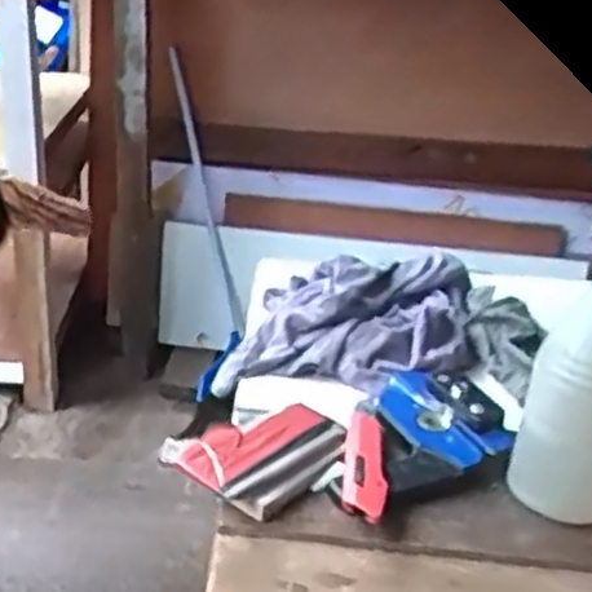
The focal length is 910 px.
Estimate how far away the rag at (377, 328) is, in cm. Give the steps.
Opposite edges: (249, 330), (545, 336)
Actual size ~ 31.9 cm
Size in the image = sqrt((545 - 249)**2 + (336 - 330)**2) = 296 px
Distance from the camera = focal length * actual size / size in the image = 910 * 31.9 / 296 = 98.1 cm
